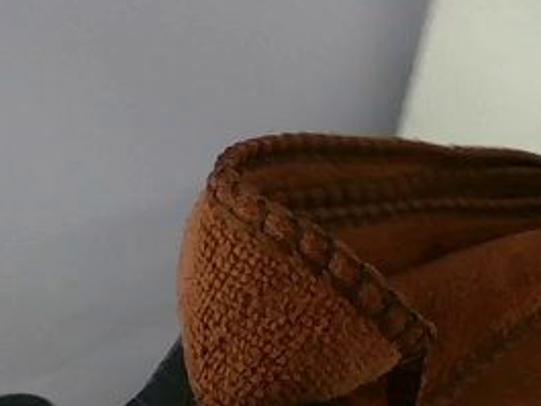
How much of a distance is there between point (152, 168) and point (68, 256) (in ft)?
0.298

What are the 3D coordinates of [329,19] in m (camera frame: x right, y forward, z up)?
(0.040, 0.556, 0.125)

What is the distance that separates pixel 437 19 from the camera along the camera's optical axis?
51.3cm

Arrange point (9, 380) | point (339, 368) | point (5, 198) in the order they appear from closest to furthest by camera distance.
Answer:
point (339, 368), point (5, 198), point (9, 380)

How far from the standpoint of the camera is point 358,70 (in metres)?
0.596

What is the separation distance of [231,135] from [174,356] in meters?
0.470

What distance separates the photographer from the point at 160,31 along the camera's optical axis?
1.655 ft

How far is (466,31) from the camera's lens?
0.488 m

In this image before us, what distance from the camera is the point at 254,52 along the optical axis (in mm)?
545

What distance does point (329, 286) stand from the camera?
0.104 metres

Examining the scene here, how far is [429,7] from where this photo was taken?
20.63 inches

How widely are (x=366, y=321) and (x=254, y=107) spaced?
0.476 m

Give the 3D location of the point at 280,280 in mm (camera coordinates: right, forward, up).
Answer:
(1, 102, -10)

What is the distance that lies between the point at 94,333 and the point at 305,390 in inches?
22.41

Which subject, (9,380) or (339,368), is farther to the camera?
(9,380)

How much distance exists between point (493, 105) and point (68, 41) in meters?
0.254

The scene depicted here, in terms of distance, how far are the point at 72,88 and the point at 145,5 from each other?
69 mm

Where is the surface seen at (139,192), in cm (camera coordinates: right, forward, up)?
(-9.4, 57.5, 0.7)

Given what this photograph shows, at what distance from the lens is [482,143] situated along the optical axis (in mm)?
493

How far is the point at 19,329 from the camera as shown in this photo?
1.975 ft

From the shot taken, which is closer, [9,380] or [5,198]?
[5,198]

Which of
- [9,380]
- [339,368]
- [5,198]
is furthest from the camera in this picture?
[9,380]
